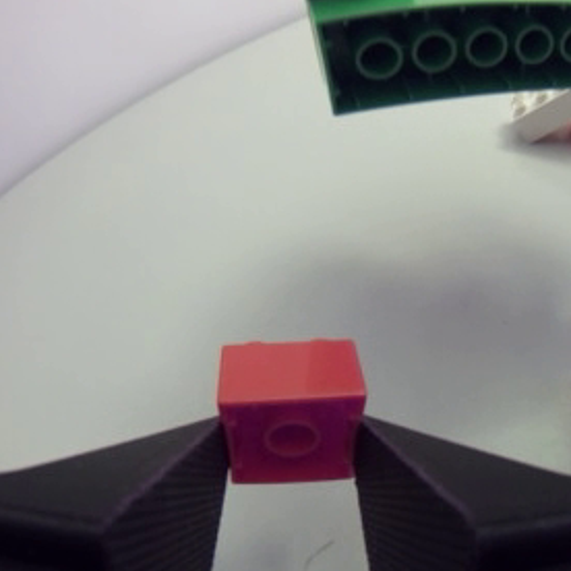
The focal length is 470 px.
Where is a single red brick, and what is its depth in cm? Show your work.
Location: (290, 406)
Opposite edges: (220, 411), (363, 411)
Size in pixels = 363 − 220 = 143 px
True size ≈ 3.2 cm
Distance from the camera = focal length × true size ÷ size in pixels = 470 × 3.2 ÷ 143 = 10.5 cm
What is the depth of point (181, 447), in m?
0.080
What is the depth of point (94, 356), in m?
0.248
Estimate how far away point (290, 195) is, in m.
0.284
